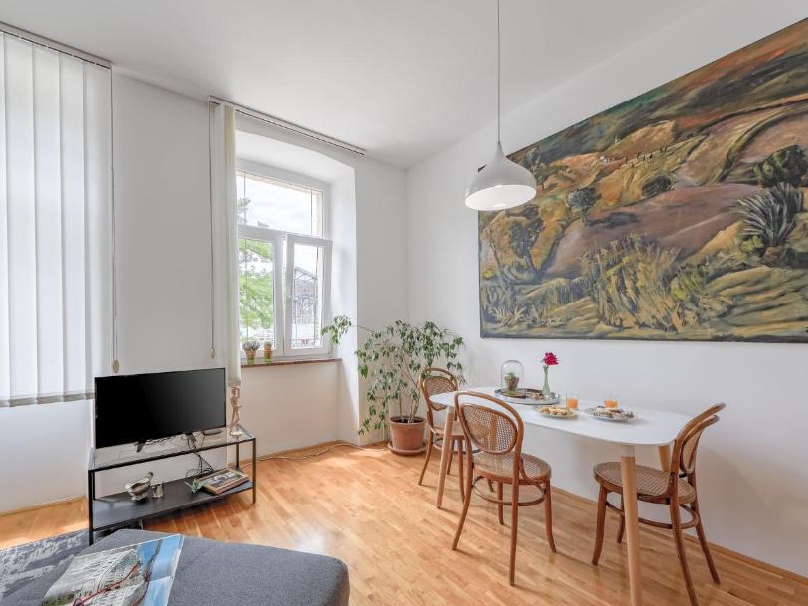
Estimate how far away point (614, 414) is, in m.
1.887
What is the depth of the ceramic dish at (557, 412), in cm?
192.3
